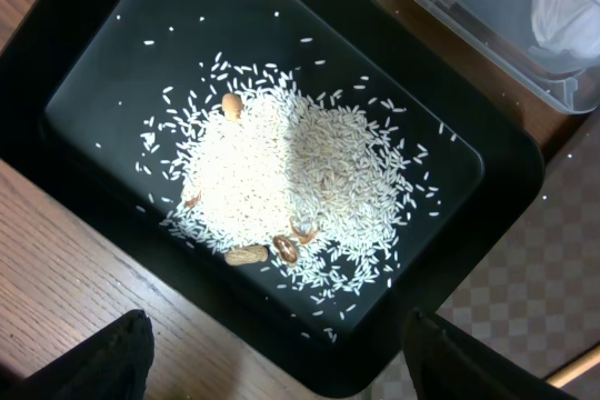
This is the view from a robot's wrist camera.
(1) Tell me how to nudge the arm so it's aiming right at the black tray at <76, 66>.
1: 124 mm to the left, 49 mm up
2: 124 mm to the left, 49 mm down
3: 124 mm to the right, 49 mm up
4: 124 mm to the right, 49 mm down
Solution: 1: 124 mm to the left, 49 mm up
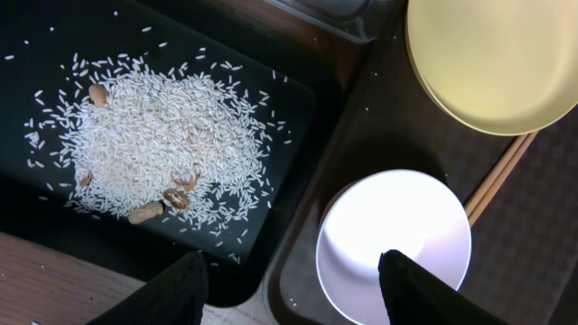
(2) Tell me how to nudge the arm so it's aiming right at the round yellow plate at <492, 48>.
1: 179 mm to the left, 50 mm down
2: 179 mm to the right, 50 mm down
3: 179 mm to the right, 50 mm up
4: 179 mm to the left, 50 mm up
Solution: 3: 179 mm to the right, 50 mm up
